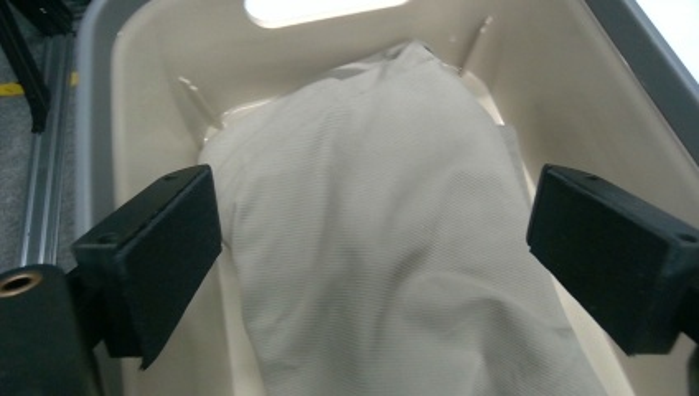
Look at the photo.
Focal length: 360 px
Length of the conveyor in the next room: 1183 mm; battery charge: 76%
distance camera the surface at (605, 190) 0.080 m or so.
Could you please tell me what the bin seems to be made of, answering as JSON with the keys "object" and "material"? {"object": "bin", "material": "plastic"}
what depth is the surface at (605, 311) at Depth: 0.079 m.
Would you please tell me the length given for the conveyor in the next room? It is 1183 mm.
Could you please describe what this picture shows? A piece of grey fabric lies in a beige plastic bin with a grey rim, with the two black fingers of a gripper reaching in from either side.
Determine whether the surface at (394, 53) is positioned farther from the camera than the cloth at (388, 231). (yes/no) Yes
